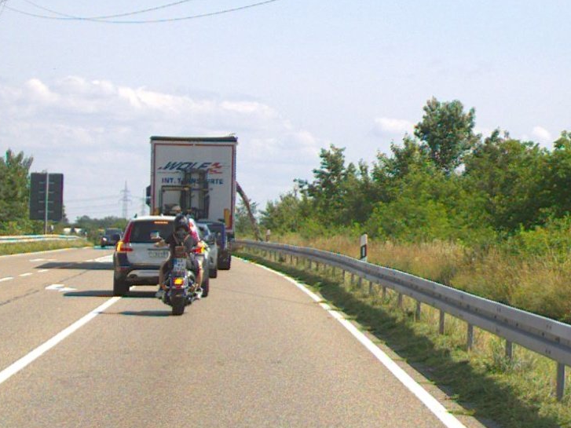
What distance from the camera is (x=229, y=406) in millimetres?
21390

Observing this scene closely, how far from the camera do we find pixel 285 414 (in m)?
20.4

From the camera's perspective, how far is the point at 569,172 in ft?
226

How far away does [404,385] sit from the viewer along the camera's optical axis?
79.5 ft

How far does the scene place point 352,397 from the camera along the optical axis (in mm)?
22528

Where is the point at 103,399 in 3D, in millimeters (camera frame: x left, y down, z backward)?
(1484, 1499, -21940)

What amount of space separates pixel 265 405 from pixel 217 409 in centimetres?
44

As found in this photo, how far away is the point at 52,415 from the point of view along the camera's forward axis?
65.6ft

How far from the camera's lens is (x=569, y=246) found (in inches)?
2207

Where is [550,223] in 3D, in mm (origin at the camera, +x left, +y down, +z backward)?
(-6839, 237, -69170)

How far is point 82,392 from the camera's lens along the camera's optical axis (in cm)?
2279

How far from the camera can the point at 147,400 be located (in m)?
21.8

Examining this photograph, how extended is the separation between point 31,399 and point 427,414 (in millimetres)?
3284

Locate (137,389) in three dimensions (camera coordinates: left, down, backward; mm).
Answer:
(1268, 1493, -23066)
